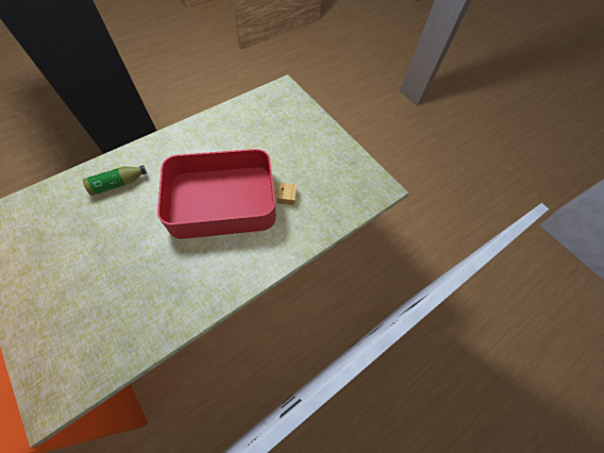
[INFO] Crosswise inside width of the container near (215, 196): 24.4 centimeters
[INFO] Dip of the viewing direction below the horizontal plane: 62 degrees
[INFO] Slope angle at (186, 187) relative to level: 0 degrees
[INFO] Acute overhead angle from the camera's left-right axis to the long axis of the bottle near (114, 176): 26 degrees
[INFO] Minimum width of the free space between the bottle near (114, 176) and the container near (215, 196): 7.7 centimeters
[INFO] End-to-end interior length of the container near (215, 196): 33.0 centimeters
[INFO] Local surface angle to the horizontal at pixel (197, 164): 90 degrees
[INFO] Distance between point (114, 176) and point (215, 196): 32.1 centimeters
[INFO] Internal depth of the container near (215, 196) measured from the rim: 9.0 centimeters
